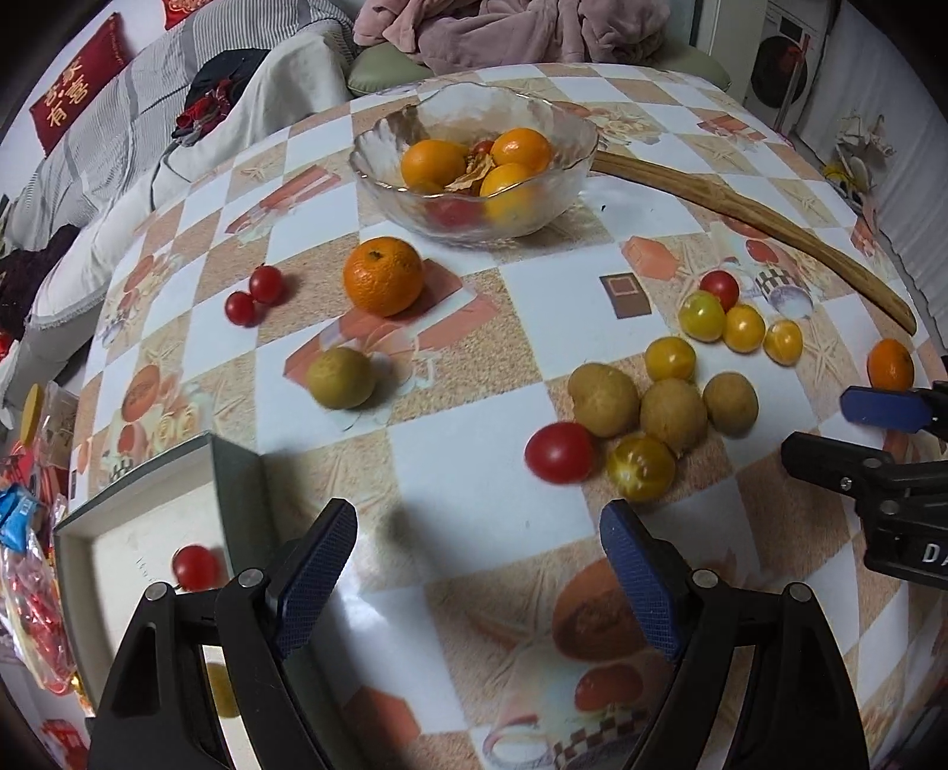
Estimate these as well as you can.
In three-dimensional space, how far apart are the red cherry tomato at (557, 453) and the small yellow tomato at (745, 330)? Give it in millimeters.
about 105 millimetres
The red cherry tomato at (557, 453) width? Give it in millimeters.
about 23 millimetres
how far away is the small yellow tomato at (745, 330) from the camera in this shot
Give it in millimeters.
about 127 millimetres
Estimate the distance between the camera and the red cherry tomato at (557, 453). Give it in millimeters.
about 116 millimetres
